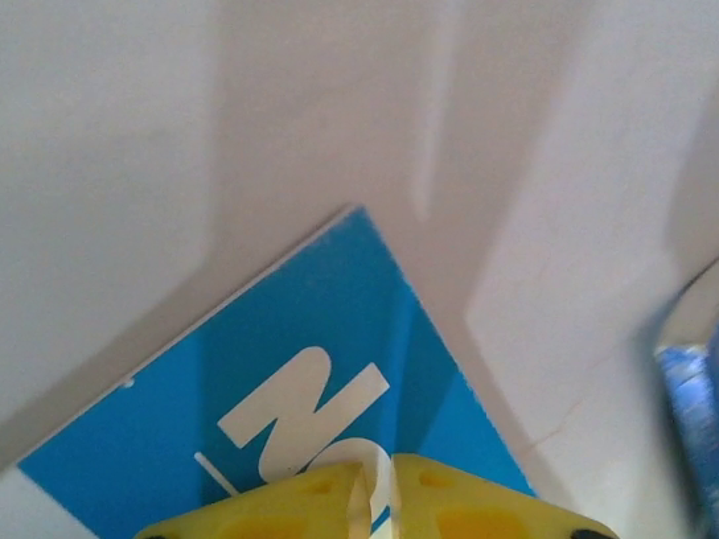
Which object lies further away from the lens, the spot at 73,50 or the spot at 555,64?
The spot at 555,64.
Which sits in front relative to the camera, the spot at 7,138 or the spot at 615,138?
The spot at 7,138.
Let me know whether the notebook located at 313,328 is farther from the camera than 10cm.
No.
Does the spot at 705,323 sit beyond the 26cm mark from the camera?
No.
camera to the spot at 373,378 distance pls
Round it.
Approximately 9cm.
Find the distance between the spot at 340,155 and the camera. Round it.
Approximately 8cm.
